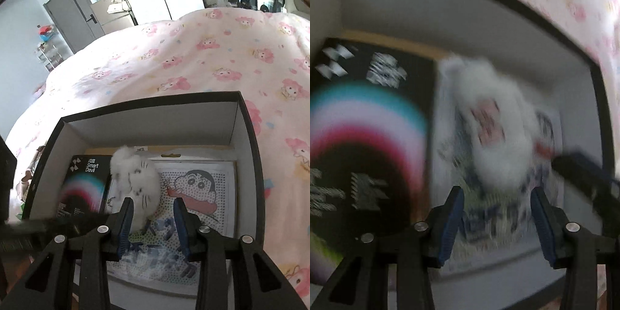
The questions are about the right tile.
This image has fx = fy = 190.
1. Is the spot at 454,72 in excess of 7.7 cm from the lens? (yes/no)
yes
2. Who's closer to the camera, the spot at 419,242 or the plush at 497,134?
spot at 419,242
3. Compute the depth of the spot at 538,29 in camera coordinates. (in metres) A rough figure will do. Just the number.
0.14
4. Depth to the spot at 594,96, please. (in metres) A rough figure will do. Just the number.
0.19
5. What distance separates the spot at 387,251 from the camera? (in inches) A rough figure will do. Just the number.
3
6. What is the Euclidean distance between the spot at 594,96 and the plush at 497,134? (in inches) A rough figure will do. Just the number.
6
